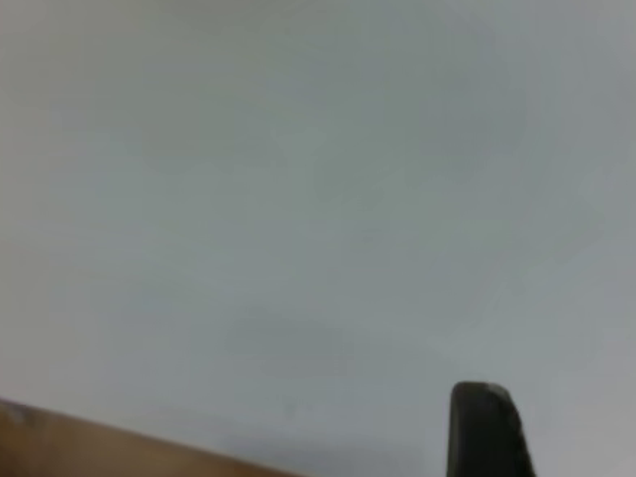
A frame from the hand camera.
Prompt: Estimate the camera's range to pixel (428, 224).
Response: About 49.2 centimetres.

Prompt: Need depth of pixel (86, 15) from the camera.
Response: About 48.2 centimetres.

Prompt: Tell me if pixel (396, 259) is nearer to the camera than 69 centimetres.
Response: Yes.

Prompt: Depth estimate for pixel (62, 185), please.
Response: About 46.2 centimetres.

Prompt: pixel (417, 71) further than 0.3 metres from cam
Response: Yes.

